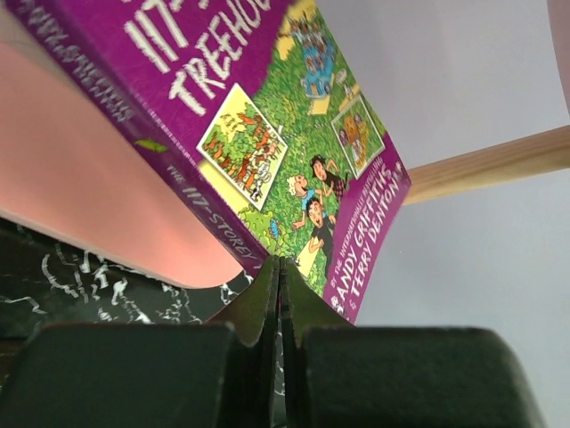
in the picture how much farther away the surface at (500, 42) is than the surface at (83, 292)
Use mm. 64
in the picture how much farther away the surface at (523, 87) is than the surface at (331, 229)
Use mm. 173
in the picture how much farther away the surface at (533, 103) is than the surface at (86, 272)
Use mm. 70
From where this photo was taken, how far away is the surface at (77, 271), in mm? 282
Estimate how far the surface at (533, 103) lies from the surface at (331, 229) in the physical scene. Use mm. 318
